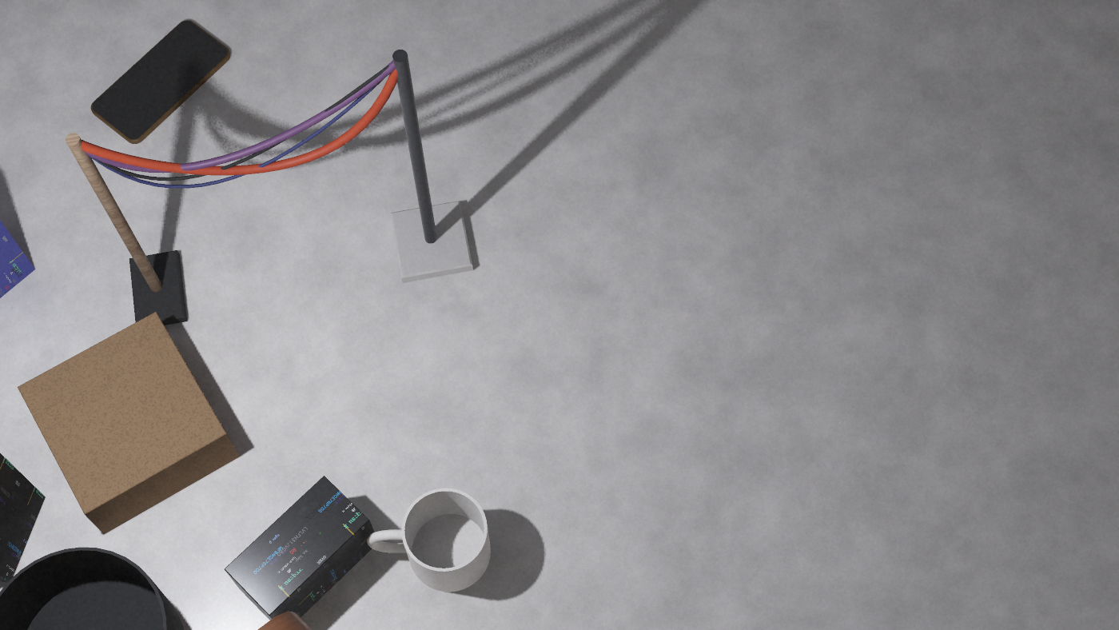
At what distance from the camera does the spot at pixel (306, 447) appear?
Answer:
approximately 1.60 m
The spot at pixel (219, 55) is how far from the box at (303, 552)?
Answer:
approximately 0.62 m
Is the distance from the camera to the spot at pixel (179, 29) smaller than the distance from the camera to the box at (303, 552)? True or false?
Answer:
false
